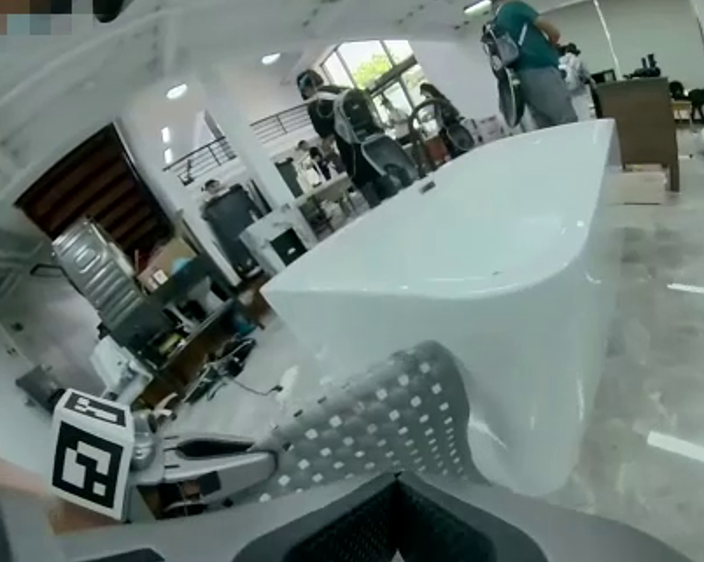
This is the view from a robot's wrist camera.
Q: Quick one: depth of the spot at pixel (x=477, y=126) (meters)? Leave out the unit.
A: 4.960
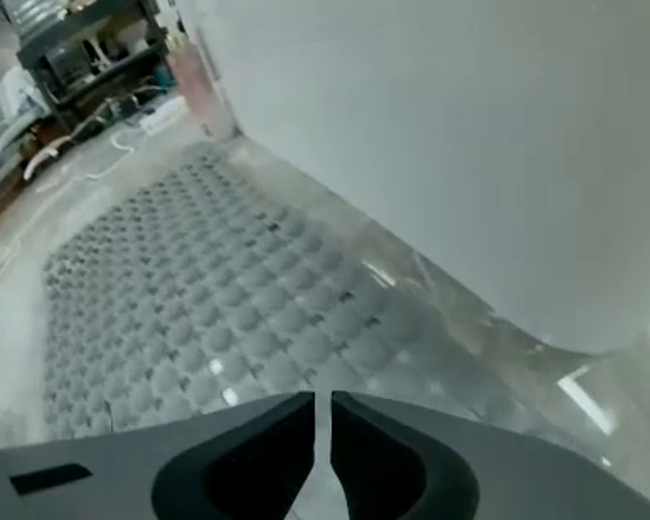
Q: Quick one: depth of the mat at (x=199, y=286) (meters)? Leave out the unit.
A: 0.222
